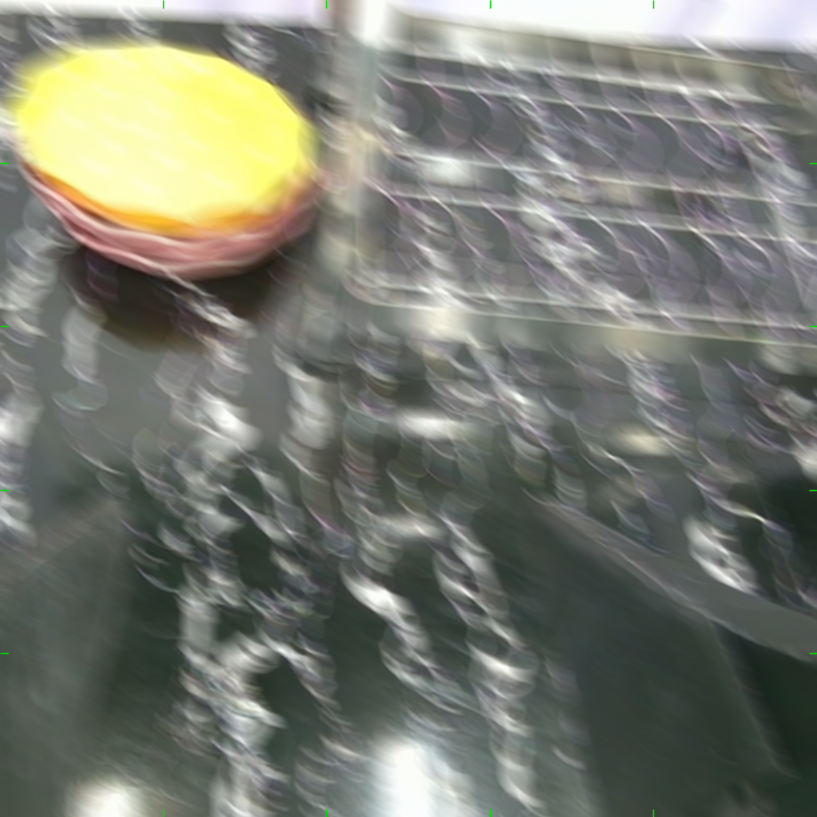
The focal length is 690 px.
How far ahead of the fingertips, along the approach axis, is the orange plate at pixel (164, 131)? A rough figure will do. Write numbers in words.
thirty-eight centimetres

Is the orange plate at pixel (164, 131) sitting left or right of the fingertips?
left

